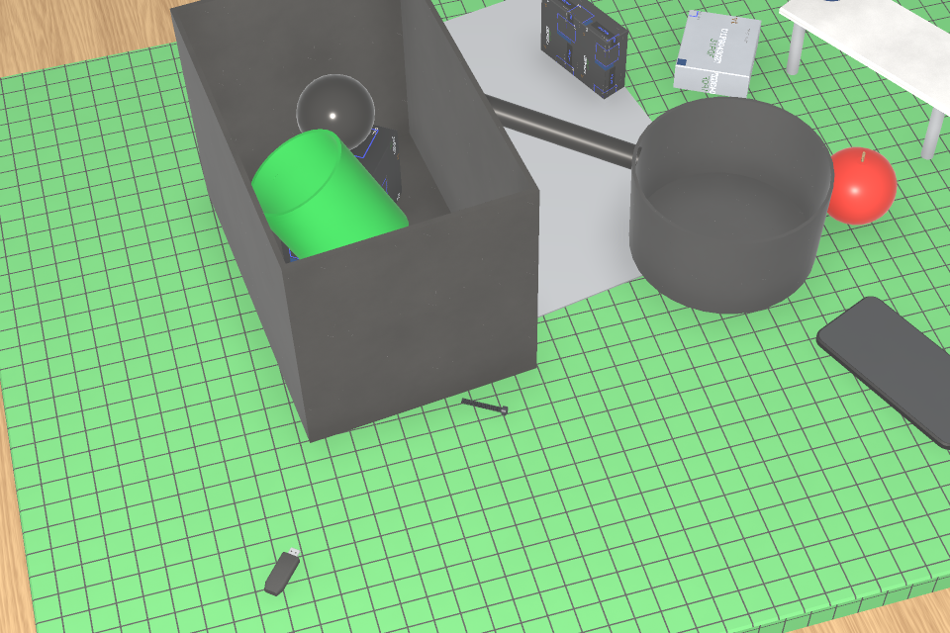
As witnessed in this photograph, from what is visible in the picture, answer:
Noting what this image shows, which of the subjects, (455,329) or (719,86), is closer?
(455,329)

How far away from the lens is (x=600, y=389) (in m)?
1.441

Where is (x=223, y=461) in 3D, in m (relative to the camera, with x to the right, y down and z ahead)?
(-0.204, 0.117, 1.403)

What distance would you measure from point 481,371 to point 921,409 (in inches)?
14.18

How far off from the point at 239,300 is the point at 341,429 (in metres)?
0.171

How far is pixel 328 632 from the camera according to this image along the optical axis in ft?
4.285

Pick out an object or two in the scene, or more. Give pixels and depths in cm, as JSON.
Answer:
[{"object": "pot", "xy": [712, 194], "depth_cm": 156.6}, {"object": "bolt", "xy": [486, 406], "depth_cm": 142.6}]

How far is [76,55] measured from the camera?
2610 millimetres

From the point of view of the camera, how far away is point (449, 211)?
5.120 ft

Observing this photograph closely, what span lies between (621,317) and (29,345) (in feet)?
1.663

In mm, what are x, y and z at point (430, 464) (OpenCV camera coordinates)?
(-35, 119, 1398)

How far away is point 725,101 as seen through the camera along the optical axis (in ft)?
4.970

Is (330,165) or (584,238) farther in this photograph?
(584,238)

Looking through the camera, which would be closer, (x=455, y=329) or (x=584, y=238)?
(x=455, y=329)

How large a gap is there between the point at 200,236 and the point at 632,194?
1.278 ft

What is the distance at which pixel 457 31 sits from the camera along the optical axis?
171.2 cm

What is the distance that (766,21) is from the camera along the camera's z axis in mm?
1715

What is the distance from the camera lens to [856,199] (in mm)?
1503
